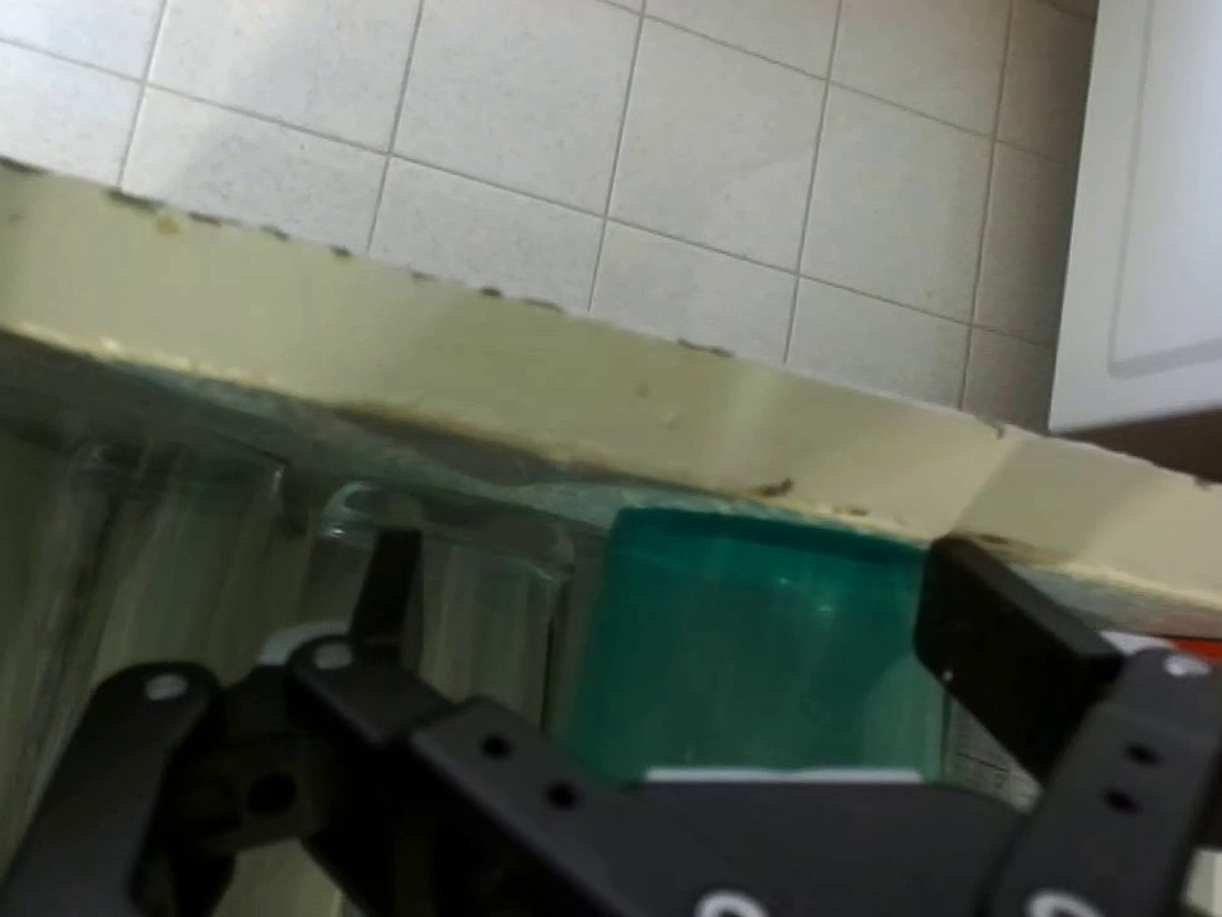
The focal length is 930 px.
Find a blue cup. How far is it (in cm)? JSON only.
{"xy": [765, 637], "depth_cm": 15.7}
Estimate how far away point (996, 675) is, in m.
0.138
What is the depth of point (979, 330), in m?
0.521
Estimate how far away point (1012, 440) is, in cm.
15.3
